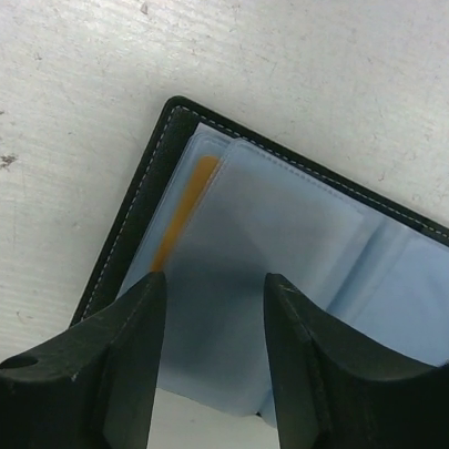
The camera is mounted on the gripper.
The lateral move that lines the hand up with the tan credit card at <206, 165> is 0.2 cm left.
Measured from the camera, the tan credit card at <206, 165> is 14.0 cm away.
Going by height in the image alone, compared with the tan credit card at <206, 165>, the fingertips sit lower.
